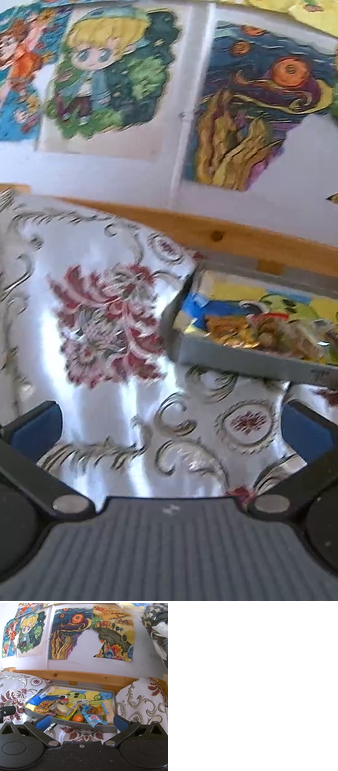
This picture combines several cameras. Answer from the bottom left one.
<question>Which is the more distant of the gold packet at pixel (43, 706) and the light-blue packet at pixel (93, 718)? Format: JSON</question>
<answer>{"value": "gold packet"}</answer>
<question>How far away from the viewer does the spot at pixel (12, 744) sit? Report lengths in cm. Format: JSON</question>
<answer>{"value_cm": 4.2}</answer>
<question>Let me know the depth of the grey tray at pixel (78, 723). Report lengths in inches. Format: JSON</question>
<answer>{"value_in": 11.2}</answer>
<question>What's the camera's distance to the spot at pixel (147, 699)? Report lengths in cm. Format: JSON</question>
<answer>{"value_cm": 29.3}</answer>
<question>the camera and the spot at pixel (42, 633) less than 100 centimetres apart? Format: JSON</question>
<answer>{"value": true}</answer>
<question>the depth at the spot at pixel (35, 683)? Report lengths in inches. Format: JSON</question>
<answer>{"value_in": 18.0}</answer>
